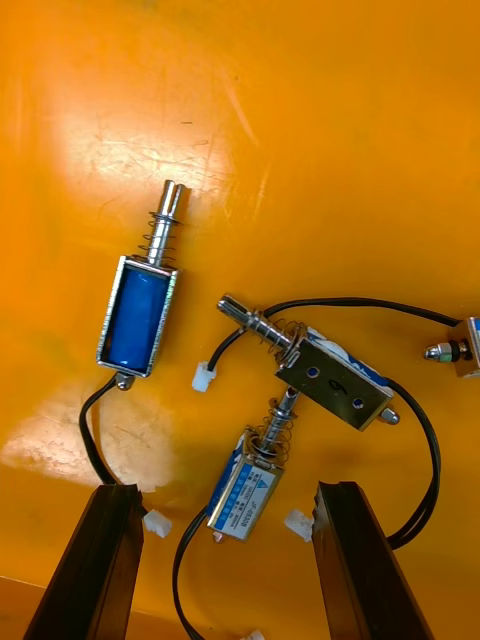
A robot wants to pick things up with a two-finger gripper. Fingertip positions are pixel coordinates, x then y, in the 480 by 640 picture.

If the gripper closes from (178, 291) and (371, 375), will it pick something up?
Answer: No

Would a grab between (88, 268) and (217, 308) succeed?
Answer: Yes

